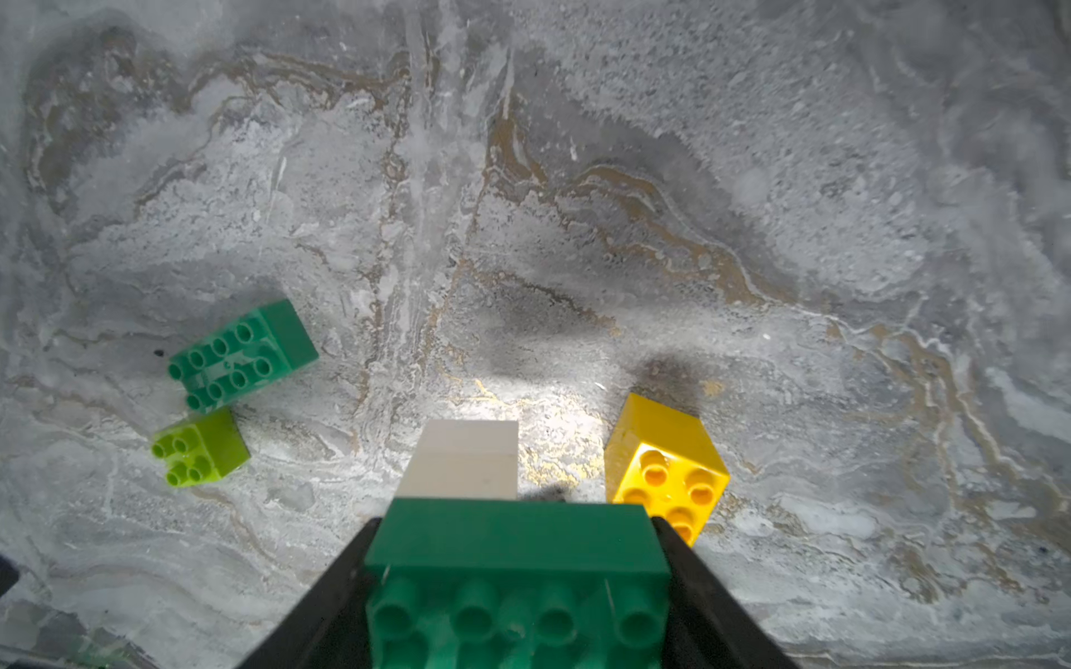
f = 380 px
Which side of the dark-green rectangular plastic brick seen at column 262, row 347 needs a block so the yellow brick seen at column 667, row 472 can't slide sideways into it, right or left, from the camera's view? right
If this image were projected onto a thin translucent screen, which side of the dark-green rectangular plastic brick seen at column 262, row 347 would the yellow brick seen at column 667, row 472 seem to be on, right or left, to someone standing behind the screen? left
